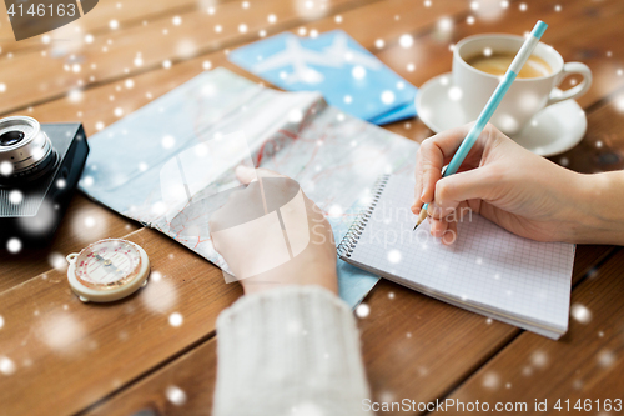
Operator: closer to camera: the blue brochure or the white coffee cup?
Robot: white coffee cup
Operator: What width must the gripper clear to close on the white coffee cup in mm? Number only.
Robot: 75
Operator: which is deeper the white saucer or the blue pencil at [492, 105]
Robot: white saucer
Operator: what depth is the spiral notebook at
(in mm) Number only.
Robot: 411
